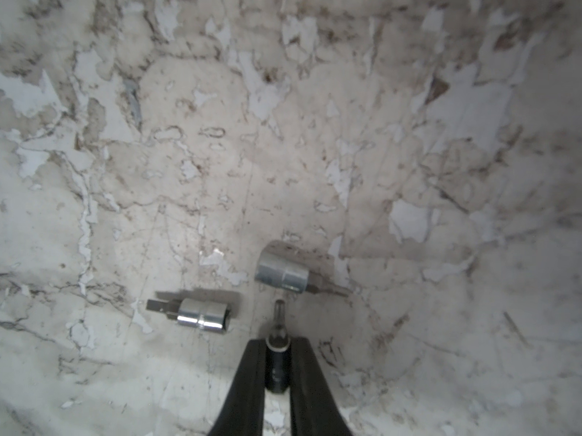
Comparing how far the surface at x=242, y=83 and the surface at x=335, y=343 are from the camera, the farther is the surface at x=335, y=343.
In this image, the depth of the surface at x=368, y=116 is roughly 7.9 cm.
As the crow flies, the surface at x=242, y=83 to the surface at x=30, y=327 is 13.6 cm.
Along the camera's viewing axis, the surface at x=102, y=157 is 8.3 cm out.
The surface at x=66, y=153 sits 8.3 cm from the camera.
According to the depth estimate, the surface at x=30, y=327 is 10.1 cm from the camera.
